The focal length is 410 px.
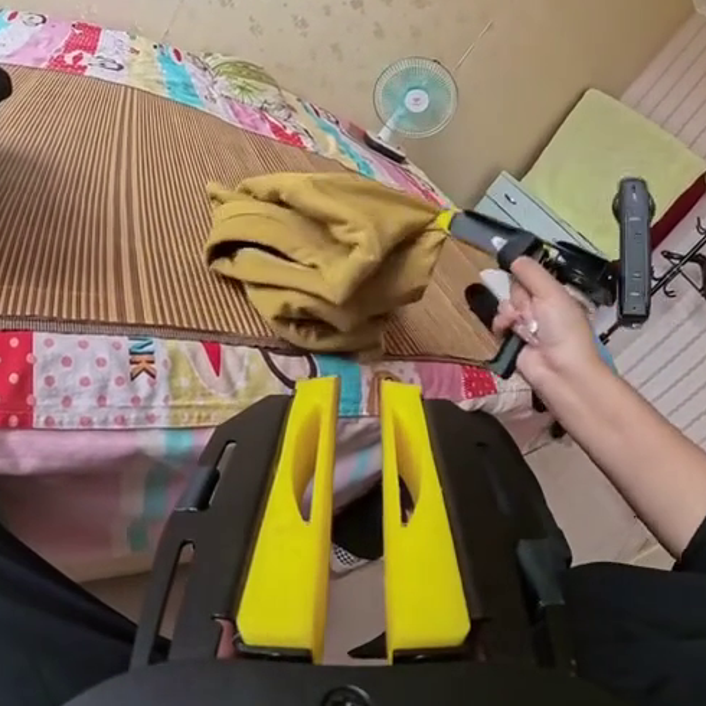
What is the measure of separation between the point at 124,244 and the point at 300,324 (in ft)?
0.727

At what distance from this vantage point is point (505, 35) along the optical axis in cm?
180.0

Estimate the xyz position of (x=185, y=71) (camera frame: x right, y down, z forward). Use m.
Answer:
(-0.600, -1.016, 1.201)

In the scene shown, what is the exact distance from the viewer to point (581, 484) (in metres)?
2.115

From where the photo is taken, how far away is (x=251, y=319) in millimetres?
440

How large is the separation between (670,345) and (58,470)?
114.06 inches

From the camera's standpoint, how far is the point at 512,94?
7.006 ft

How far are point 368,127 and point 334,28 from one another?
1.891ft

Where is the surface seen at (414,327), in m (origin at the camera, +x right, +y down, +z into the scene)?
(0.099, -0.042, 0.656)

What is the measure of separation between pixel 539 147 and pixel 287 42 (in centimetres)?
190.1

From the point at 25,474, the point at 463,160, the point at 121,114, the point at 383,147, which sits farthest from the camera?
the point at 463,160

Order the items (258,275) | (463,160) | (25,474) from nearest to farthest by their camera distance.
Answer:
(25,474)
(258,275)
(463,160)

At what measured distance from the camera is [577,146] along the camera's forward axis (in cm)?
229.4

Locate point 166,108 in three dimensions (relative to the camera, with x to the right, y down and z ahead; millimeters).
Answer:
(-434, -576, 806)

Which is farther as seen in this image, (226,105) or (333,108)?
(333,108)

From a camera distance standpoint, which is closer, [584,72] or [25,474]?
[25,474]

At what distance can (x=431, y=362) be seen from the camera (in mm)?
604

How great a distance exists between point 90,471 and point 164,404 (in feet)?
0.291

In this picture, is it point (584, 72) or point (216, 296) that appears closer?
point (216, 296)

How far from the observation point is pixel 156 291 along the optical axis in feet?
1.264

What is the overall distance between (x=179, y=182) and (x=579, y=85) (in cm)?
288.8

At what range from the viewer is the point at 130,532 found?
408mm

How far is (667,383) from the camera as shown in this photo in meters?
2.109
